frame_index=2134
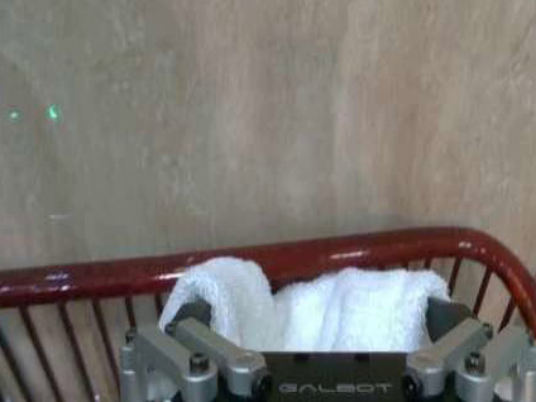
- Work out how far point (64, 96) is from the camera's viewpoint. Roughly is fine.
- 22 cm from the camera.
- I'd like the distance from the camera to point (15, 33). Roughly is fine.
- The depth is 20 cm.
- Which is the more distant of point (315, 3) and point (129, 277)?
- Looks like point (129, 277).
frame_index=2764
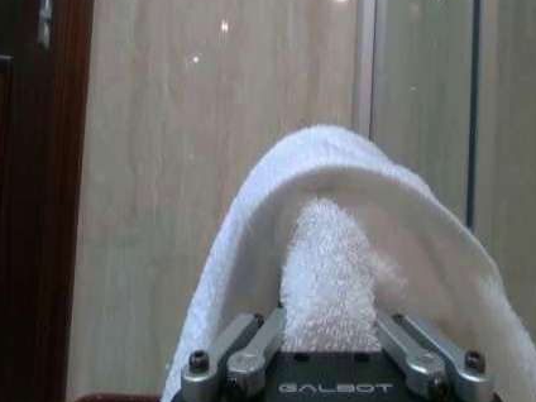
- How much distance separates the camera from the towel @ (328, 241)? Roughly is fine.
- The camera is 17 cm from the towel @ (328, 241).
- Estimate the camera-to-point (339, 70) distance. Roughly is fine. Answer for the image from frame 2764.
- I'd estimate 78 cm.
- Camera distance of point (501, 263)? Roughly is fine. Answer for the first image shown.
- Approximately 24 cm.
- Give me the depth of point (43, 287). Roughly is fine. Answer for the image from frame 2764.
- Looks like 74 cm.
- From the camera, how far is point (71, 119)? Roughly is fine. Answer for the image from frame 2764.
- 74 cm or so.
